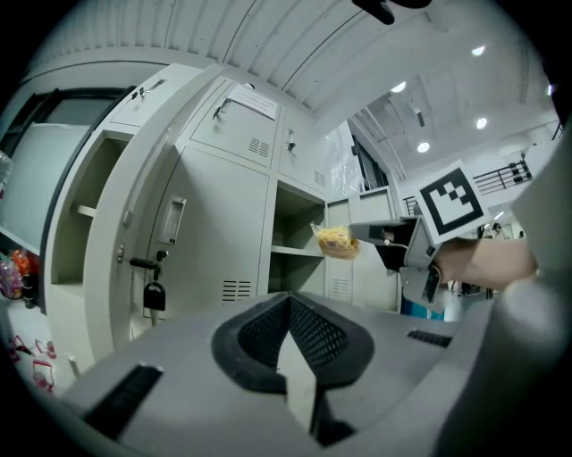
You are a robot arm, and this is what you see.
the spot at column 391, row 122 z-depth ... 3111 mm
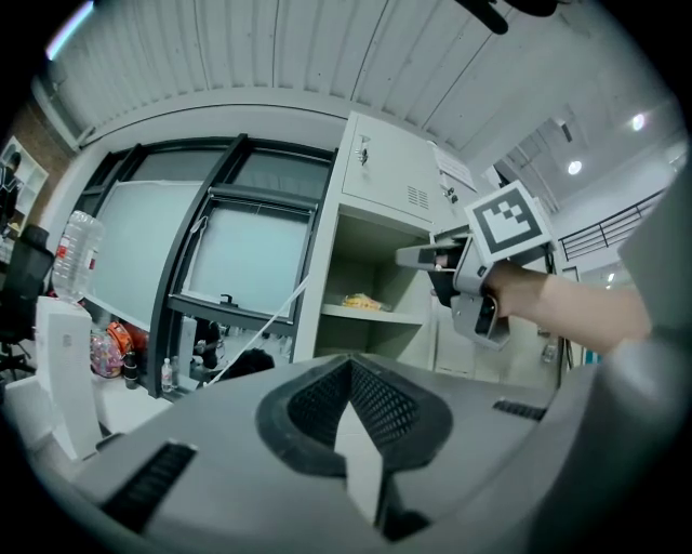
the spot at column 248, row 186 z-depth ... 989 mm
